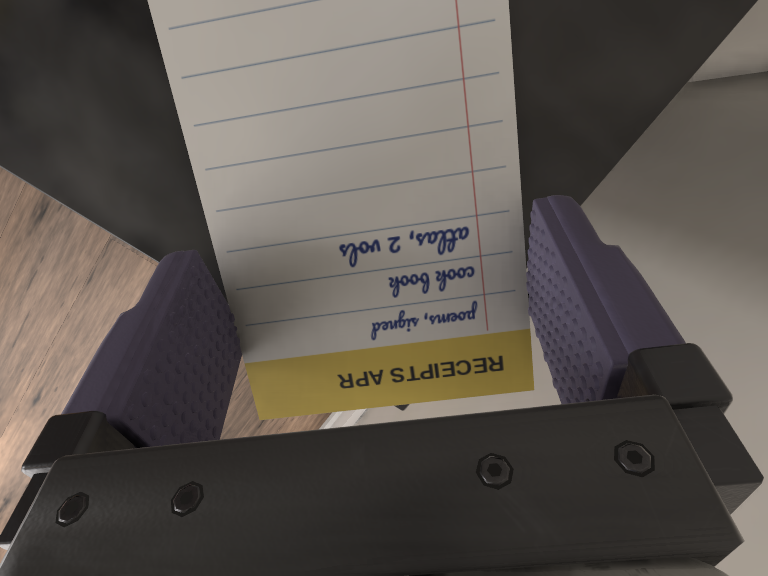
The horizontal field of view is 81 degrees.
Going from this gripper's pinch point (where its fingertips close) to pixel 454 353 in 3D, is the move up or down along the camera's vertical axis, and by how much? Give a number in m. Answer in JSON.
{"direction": "down", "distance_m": 0.024}

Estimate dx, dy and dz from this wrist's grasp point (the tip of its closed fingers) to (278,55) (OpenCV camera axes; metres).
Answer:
(-0.024, -0.057, -0.014)

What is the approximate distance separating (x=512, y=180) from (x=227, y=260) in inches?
3.36

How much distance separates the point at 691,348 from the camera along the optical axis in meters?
0.074

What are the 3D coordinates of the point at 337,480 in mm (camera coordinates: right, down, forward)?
(-6, 27, 62)

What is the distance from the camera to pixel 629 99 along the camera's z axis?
0.177 metres

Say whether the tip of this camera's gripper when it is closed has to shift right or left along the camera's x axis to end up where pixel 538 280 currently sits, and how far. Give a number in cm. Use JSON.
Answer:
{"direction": "right", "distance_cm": 4.5}

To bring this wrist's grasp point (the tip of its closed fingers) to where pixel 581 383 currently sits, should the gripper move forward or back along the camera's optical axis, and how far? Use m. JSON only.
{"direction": "back", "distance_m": 0.039}

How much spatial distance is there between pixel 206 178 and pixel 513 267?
0.091m

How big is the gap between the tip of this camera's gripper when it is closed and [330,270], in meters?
0.012

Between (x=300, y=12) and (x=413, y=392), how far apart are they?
0.112 m

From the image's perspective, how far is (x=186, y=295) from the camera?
113 millimetres

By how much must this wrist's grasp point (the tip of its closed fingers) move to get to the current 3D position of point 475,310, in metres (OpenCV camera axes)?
(0.031, 0.010, 0.003)

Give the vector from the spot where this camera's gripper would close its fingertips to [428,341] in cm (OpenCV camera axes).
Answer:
(1.7, 2.0, 0.7)

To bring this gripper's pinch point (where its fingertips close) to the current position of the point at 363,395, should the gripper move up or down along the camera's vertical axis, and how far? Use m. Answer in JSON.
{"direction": "down", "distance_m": 0.038}

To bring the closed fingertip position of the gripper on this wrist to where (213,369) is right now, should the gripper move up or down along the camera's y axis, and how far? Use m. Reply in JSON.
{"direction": "down", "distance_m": 0.026}

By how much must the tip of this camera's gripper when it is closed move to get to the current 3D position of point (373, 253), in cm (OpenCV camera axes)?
(0.1, -0.7, 0.0)

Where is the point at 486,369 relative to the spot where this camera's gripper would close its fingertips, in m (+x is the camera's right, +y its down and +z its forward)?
(0.036, 0.029, 0.009)

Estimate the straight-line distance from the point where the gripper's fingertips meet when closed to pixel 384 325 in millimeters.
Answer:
17

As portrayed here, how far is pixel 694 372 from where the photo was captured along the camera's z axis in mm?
70
